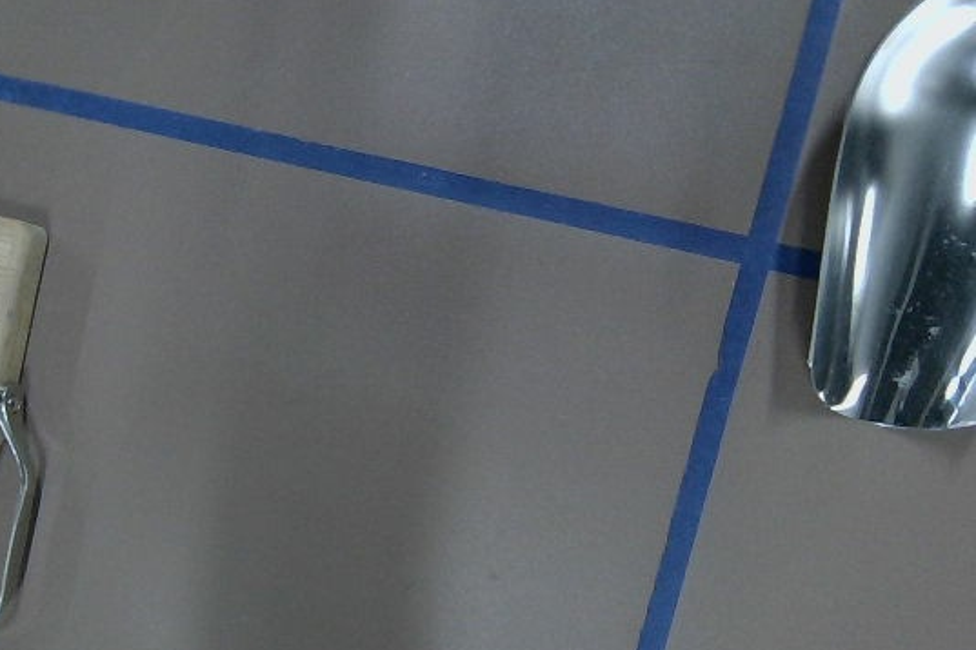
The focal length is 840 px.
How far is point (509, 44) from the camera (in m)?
0.304
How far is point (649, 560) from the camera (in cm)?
30.9
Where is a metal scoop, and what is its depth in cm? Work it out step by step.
Position in the image: (893, 342)
Endpoints: (892, 31), (892, 425)
Span in pixels = 425 - 31 = 394 px
Real span: about 12.7 cm
Distance = focal length * real span / span in pixels = 840 * 12.7 / 394 = 27.1 cm
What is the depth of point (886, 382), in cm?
28.1
